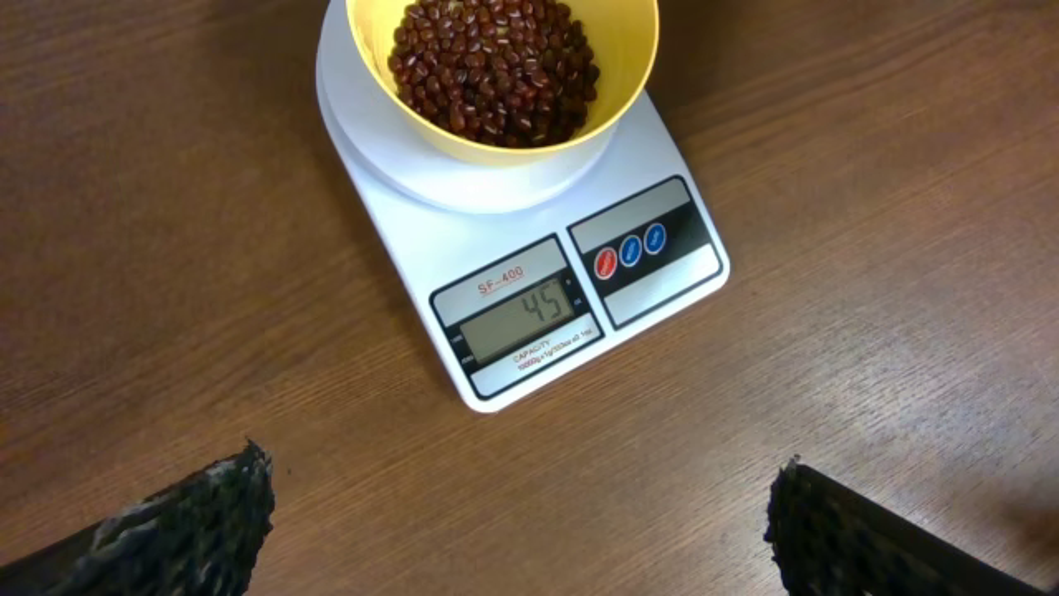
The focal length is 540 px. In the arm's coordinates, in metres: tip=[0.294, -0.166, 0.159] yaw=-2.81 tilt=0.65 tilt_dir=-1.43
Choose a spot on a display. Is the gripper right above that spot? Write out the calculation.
Display: pixel (538, 308)
Going straight down, the gripper lands at: (479, 428)
Error right in the picture ≈ 0.026 m
Error up in the picture ≈ 0.057 m
Picture right, in the arm's axes = (cos(yaw), sin(yaw)) = (cos(-2.81), sin(-2.81)) = (-0.946, -0.326)
Picture up, in the arm's axes = (-sin(yaw), cos(yaw)) = (0.326, -0.946)
Move = error right × picture right + error up × picture up = 0.026 × (-0.946, -0.326) + 0.057 × (0.326, -0.946) = (-0.006, -0.062) m
Target = tip + move = (0.294, -0.166) + (-0.006, -0.062) = (0.288, -0.228) m
Distance to move = √((-0.006)² + (-0.062)²) = 0.062 m
Lined up (within 0.02 m)? 0.062 ≥ 0.02, so no
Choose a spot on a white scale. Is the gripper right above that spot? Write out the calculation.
White scale: pixel (553, 250)
Going straight down, the gripper lands at: (479, 428)
Error right in the picture ≈ 0.032 m
Error up in the picture ≈ 0.084 m
Picture right, in the arm's axes = (cos(yaw), sin(yaw)) = (cos(-2.81), sin(-2.81)) = (-0.946, -0.326)
Picture up, in the arm's axes = (-sin(yaw), cos(yaw)) = (0.326, -0.946)
Move = error right × picture right + error up × picture up = 0.032 × (-0.946, -0.326) + 0.084 × (0.326, -0.946) = (-0.003, -0.090) m
Target = tip + move = (0.294, -0.166) + (-0.003, -0.090) = (0.291, -0.256) m
Distance to move = √((-0.003)² + (-0.090)²) = 0.090 m
Lined up (within 0.02 m)? 0.090 ≥ 0.02, so no
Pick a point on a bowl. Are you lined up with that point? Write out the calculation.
Bowl: pixel (622, 55)
Going straight down, the gripper lands at: (479, 428)
Error right in the picture ≈ 0.054 m
Error up in the picture ≈ 0.161 m
Picture right, in the arm's axes = (cos(yaw), sin(yaw)) = (cos(-2.81), sin(-2.81)) = (-0.946, -0.326)
Picture up, in the arm's axes = (-sin(yaw), cos(yaw)) = (0.326, -0.946)
Move = error right × picture right + error up × picture up = 0.054 × (-0.946, -0.326) + 0.161 × (0.326, -0.946) = (0.001, -0.170) m
Target = tip + move = (0.294, -0.166) + (0.001, -0.170) = (0.295, -0.336) m
Distance to move = √(0.001² + (-0.170)²) = 0.170 m
Lined up (within 0.02 m)? 0.170 ≥ 0.02, so no
